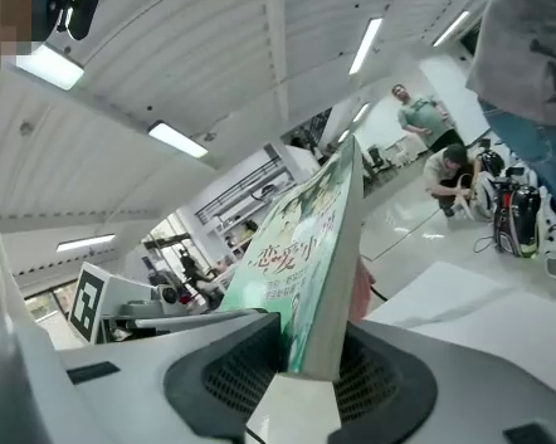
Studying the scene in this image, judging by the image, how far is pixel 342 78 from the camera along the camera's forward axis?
3295 mm

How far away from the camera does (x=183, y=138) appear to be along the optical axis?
221.6 cm

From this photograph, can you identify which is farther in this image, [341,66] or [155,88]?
[341,66]

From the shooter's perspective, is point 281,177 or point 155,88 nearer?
point 155,88

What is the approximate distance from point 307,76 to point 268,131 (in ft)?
4.99

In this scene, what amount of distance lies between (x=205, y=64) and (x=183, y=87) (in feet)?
1.21

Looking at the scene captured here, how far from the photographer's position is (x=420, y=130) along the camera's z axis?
190.7 cm

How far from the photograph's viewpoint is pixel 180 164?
3.24m

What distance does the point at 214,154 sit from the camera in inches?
145.03

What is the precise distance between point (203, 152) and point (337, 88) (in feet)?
10.79

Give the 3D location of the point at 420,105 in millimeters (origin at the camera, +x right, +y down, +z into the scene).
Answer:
(1817, -1556, 1812)

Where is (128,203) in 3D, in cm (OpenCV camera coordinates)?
(-286.4, -35.4, 320.0)

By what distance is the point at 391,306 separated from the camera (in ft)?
2.14

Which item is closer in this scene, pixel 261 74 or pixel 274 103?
pixel 261 74

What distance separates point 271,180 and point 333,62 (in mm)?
2576

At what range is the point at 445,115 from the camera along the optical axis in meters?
1.63

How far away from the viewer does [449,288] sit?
1.624 feet

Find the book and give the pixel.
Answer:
(312, 237)
